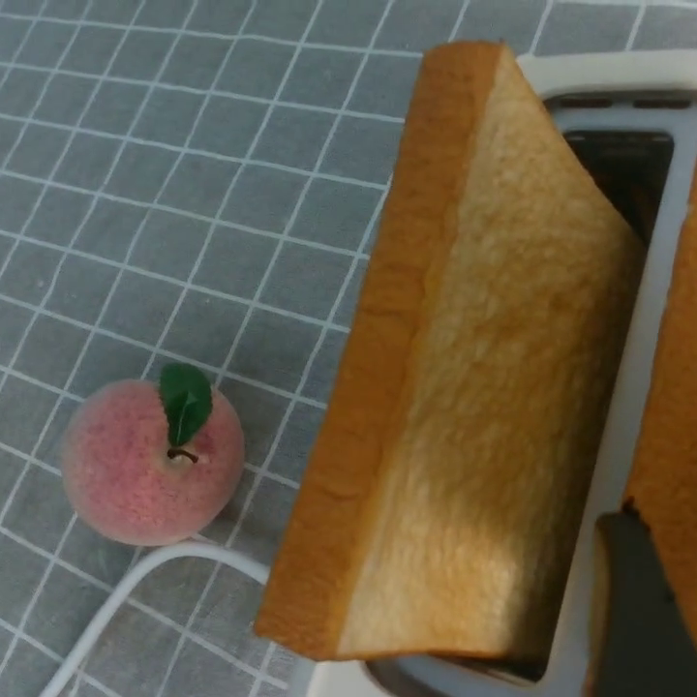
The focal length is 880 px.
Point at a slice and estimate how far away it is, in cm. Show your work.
Location: (422, 562)
Opposite edges: (396, 654), (553, 125)
Size in pixels = sqrt((553 - 396)**2 + (654 - 125)**2) = 552 px
Real size ~ 8.9 cm
Distance = focal length * real size / size in pixels = 880 * 8.9 / 552 = 14.2 cm
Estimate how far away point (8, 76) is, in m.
0.63
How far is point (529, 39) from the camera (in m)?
0.45
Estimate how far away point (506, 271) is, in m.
0.14
